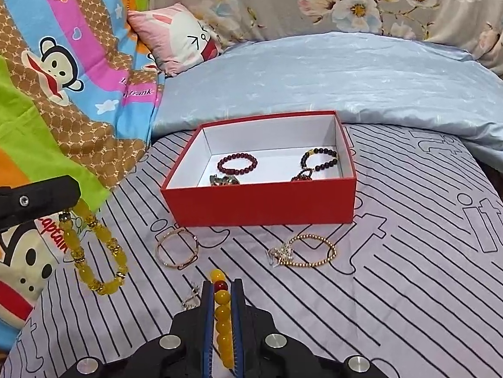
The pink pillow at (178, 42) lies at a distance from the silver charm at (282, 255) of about 99 cm.
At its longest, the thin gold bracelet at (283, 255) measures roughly 8 cm.
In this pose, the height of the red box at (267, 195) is 6 cm.
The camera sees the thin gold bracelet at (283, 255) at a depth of 29 cm.
